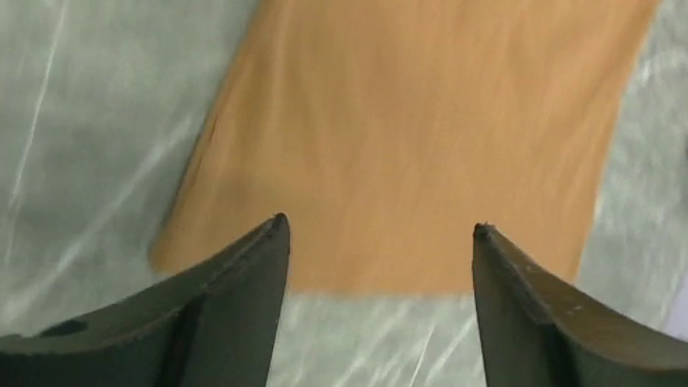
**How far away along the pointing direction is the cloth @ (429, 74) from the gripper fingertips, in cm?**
17.6 cm from the fingertips.

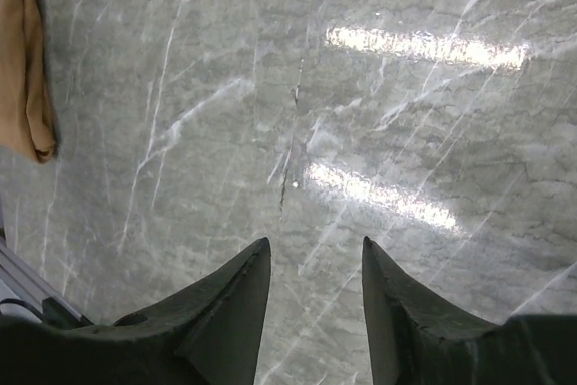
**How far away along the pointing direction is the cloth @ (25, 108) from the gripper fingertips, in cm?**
24.5 cm from the fingertips.

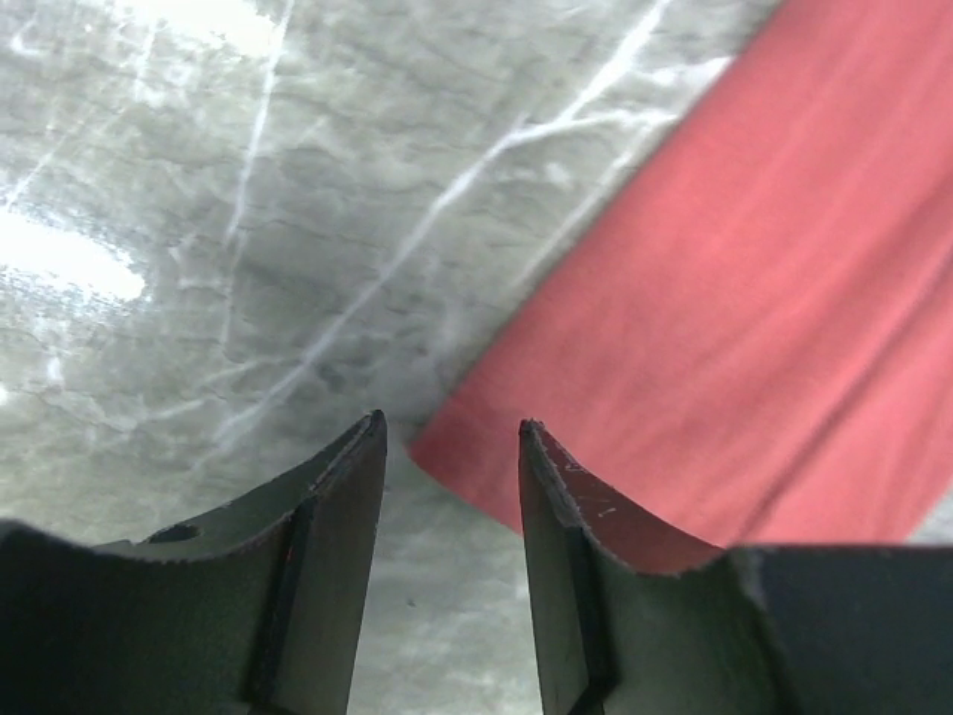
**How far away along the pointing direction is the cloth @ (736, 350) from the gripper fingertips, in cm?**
4.4 cm from the fingertips.

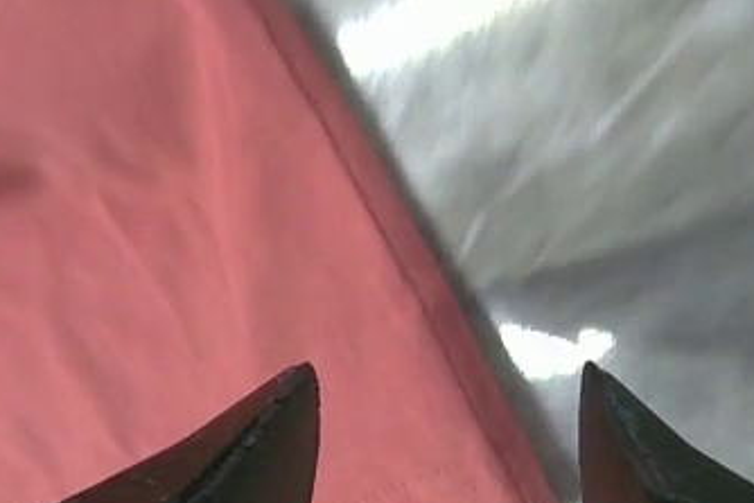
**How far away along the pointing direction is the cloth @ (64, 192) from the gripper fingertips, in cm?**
6.1 cm from the fingertips.

